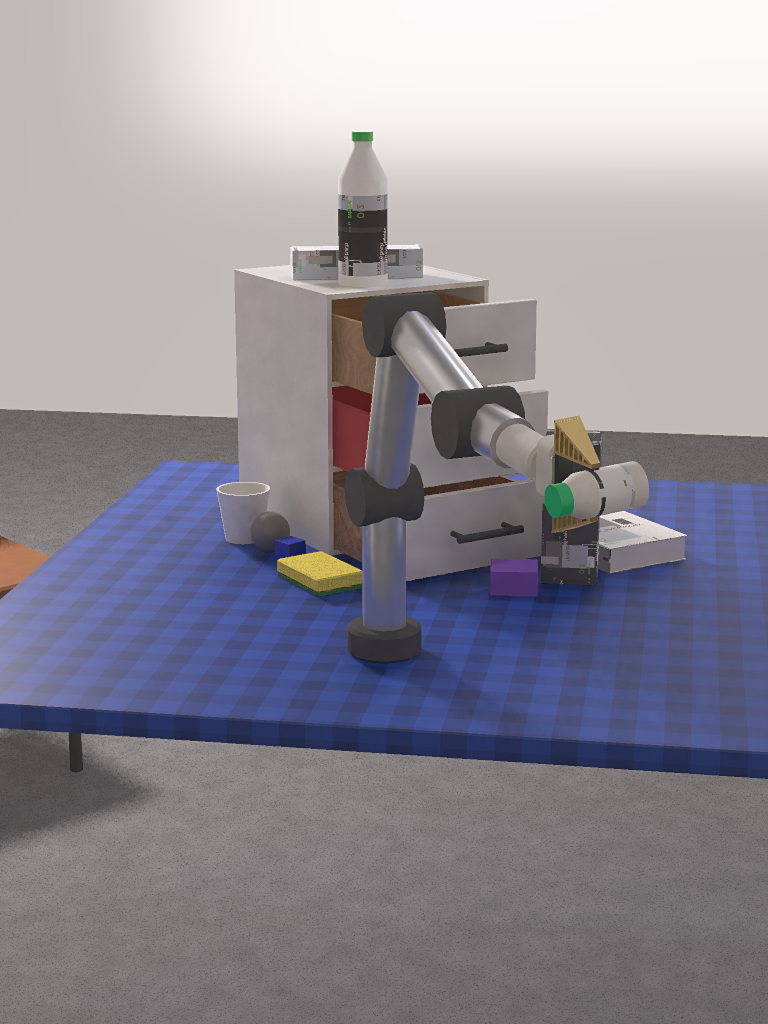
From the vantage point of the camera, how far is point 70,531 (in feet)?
18.97

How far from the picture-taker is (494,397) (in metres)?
1.80

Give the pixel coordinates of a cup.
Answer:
[241,508]

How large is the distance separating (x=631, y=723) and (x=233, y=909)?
1590mm

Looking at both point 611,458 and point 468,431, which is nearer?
point 468,431

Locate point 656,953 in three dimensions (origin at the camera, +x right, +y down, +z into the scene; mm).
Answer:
(483, 782, 3203)

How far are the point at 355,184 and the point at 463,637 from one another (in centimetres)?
67.4

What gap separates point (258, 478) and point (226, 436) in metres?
4.37

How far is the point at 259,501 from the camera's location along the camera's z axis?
2596 millimetres

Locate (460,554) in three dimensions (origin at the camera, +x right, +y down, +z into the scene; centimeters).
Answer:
(10.4, 5.8, 245.2)

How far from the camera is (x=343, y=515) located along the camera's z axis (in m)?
2.53

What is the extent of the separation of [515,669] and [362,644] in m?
0.18

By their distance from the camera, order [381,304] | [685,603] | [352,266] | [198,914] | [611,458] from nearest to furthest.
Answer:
1. [381,304]
2. [685,603]
3. [352,266]
4. [198,914]
5. [611,458]

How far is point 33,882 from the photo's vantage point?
3466 mm

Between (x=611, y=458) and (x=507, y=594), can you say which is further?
(x=611, y=458)

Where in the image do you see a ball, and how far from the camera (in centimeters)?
[269, 530], 254.6 centimeters

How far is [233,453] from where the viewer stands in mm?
6788

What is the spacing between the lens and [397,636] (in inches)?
83.89

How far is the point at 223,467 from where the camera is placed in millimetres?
3048
